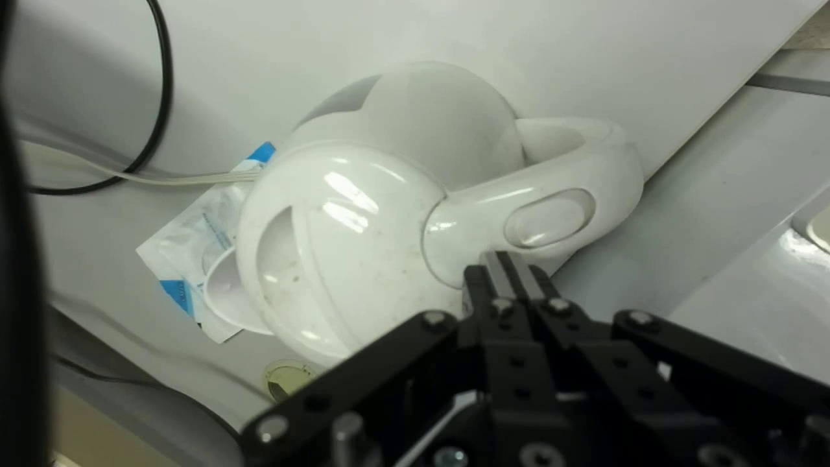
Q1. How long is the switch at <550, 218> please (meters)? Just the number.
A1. 0.036

